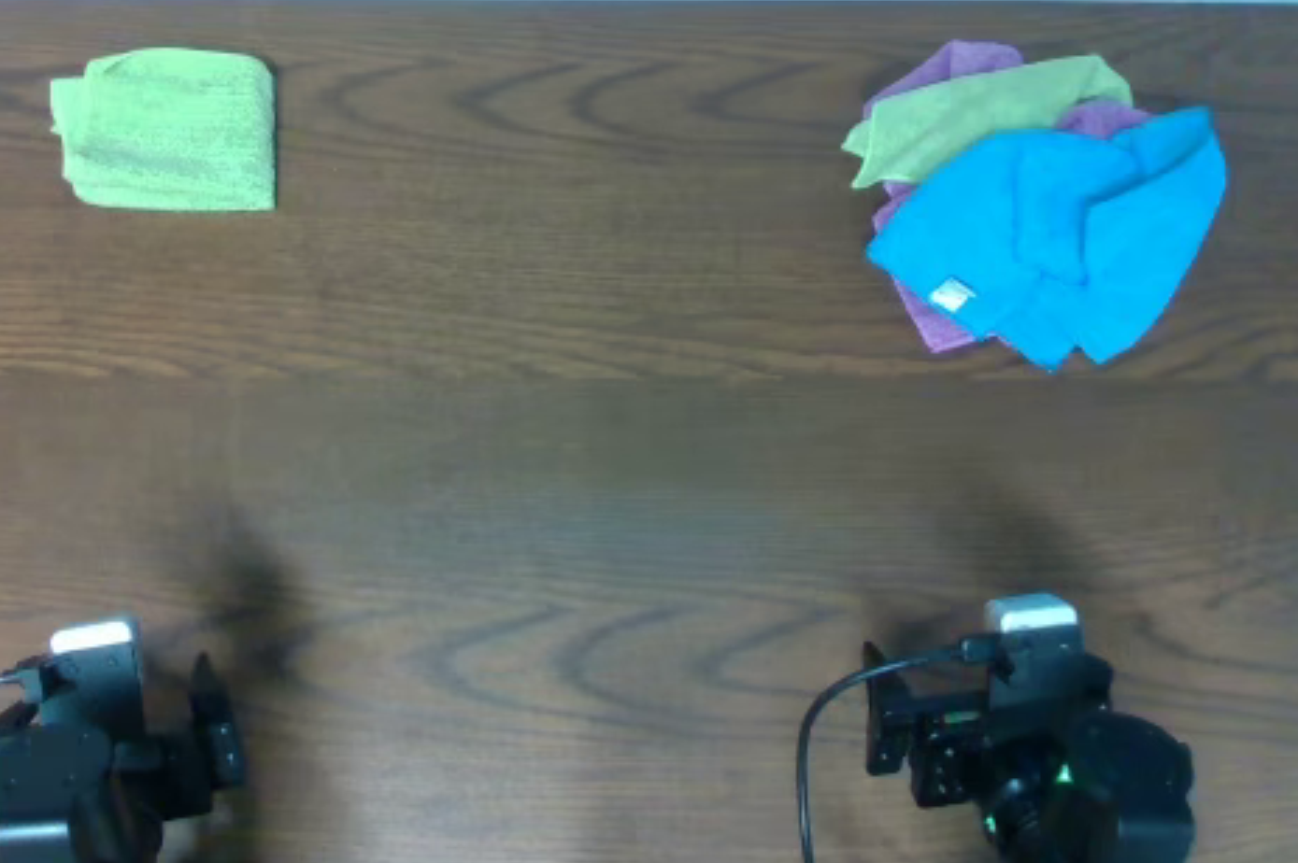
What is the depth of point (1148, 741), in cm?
61.4
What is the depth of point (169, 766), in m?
0.716
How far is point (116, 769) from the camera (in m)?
0.605
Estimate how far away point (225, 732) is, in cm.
73.7
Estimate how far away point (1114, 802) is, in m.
0.583
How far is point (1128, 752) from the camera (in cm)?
60.8
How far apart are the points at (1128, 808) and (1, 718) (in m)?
0.585
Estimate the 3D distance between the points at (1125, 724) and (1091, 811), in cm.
4.9
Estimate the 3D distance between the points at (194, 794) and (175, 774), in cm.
1.9
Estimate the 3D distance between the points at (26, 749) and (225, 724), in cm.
15.1
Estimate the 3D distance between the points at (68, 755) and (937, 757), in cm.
46.0
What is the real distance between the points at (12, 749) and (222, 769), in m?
0.167
